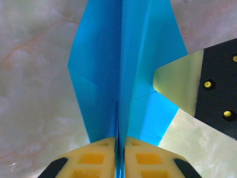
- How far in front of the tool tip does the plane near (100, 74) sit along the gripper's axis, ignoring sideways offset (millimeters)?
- Approximately 23mm.
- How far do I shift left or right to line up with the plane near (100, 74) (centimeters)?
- From here, 1.4cm to the left.
